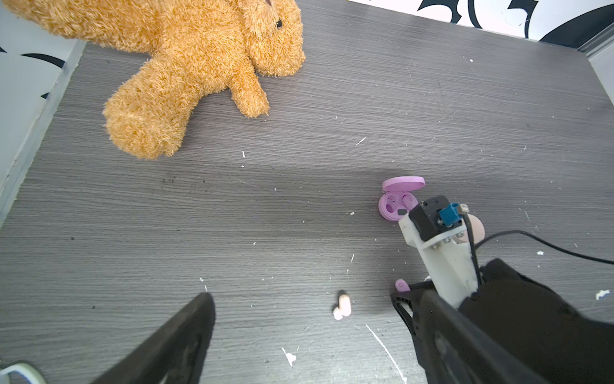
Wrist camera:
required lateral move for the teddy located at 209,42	left
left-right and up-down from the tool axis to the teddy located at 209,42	left 13.2 centimeters / up 11.6 centimeters
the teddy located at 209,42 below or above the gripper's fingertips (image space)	above
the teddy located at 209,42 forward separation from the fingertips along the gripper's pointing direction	26.4 centimeters
